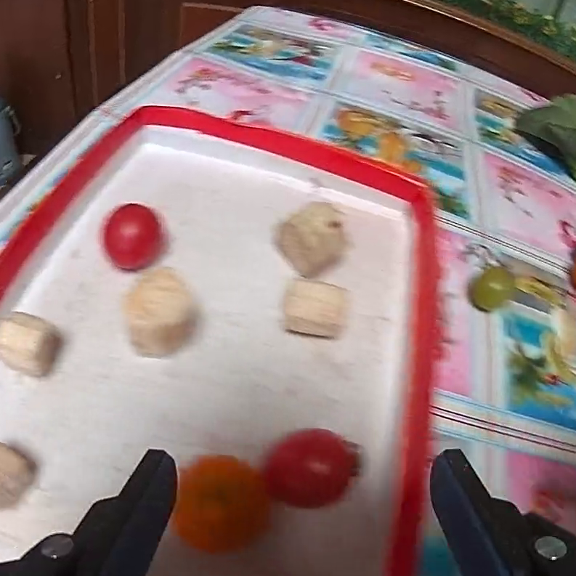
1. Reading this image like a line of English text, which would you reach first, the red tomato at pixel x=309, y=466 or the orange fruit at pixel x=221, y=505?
the orange fruit
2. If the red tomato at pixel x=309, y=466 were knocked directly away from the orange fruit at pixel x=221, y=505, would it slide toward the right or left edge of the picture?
right
